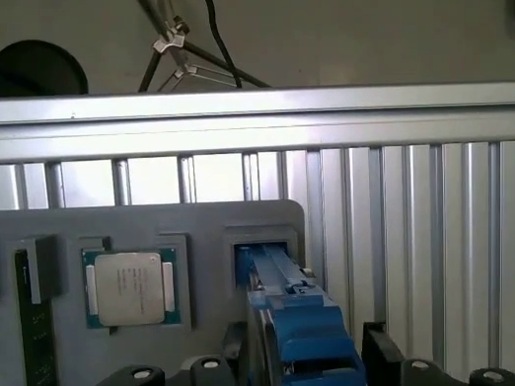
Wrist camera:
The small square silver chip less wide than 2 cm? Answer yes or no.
No
